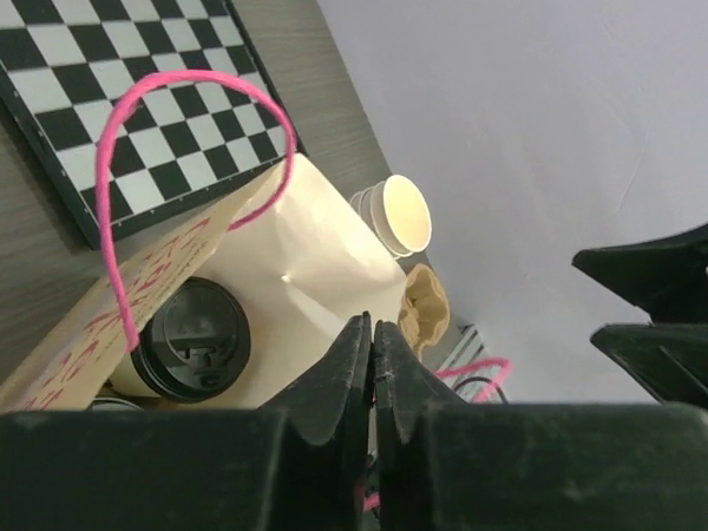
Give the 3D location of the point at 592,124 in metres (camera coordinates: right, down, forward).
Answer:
(0.343, -0.202, 0.710)

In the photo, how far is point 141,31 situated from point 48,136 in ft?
0.548

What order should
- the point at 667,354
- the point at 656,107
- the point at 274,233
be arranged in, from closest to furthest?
1. the point at 667,354
2. the point at 274,233
3. the point at 656,107

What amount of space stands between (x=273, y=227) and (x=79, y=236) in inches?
9.01

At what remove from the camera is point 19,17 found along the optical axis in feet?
1.453

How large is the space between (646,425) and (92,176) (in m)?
0.500

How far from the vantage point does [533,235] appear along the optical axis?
809 mm

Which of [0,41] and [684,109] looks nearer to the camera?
[0,41]

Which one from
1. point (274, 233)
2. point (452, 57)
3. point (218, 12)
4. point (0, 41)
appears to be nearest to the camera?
point (274, 233)

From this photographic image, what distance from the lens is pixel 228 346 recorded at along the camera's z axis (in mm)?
377

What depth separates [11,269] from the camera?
0.410m

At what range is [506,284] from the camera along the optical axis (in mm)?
863

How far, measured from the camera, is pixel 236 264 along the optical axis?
360 millimetres

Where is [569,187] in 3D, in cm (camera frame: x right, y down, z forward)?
(32.8, -11.9, 75.7)

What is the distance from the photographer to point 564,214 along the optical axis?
2.537 feet

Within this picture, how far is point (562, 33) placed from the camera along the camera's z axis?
692 millimetres

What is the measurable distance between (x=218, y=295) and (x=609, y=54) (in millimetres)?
617

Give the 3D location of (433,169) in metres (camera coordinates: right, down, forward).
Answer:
(0.136, -0.163, 0.857)

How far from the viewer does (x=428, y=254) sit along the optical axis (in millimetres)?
918

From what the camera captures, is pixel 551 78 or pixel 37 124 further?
pixel 551 78

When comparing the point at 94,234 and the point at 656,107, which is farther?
the point at 656,107

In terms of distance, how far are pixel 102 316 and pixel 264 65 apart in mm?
473

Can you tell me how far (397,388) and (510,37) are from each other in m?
0.762
